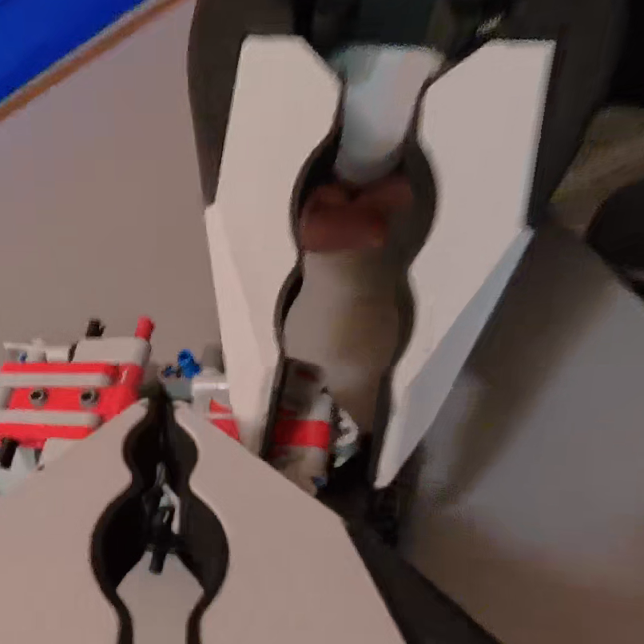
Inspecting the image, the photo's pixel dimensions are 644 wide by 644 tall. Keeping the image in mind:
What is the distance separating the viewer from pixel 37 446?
0.537ft

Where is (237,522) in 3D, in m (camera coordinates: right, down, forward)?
(-0.013, 0.031, 0.094)

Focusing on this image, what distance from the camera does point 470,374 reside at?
9.75 inches

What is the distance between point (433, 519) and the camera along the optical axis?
21.5 cm

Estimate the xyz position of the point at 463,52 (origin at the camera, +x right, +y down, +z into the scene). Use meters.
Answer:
(0.029, -0.059, 0.184)

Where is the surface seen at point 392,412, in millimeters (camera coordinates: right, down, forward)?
(15, 22, 153)

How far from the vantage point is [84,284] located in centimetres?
33.6

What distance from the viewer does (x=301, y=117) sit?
171 millimetres

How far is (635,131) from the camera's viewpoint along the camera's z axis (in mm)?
1349

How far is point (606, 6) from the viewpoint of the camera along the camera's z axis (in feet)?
0.58

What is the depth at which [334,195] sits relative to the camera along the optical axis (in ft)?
0.75

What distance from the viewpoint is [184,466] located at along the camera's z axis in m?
0.12
